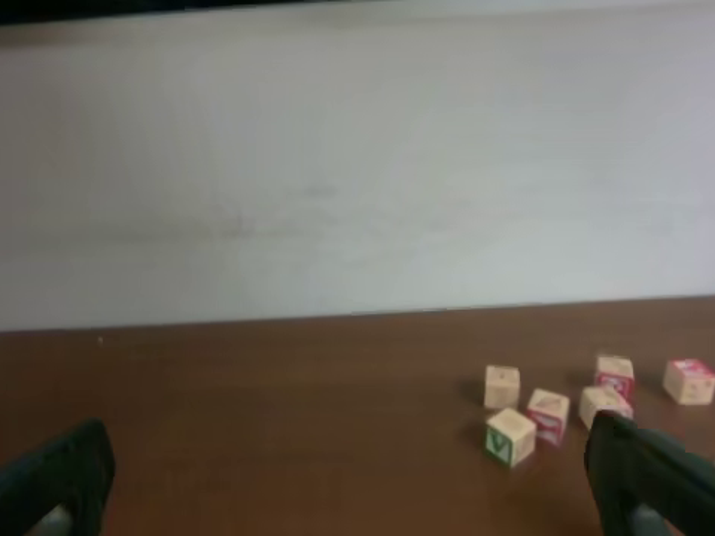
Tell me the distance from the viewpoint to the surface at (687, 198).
0.616m, roughly.
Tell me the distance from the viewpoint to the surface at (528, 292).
0.665m, roughly.
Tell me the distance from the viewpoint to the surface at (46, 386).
0.542m, roughly.
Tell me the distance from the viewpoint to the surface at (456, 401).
0.484m, roughly.
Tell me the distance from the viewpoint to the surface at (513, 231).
0.631m, roughly.
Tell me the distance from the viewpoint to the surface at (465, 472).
0.397m, roughly.
